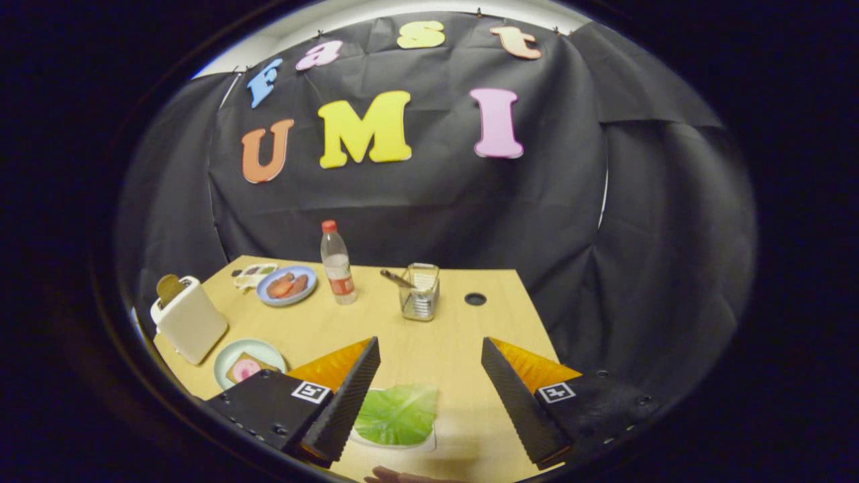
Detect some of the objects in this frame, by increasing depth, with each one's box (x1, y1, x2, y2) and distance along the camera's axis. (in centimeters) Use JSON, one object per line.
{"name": "metal wire basket", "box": [399, 263, 440, 321], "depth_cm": 42.9}
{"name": "plastic bottle", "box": [321, 220, 357, 305], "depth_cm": 44.1}
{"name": "yellow letter", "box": [318, 91, 411, 168], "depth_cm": 61.3}
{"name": "pink letter", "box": [470, 89, 523, 158], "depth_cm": 61.3}

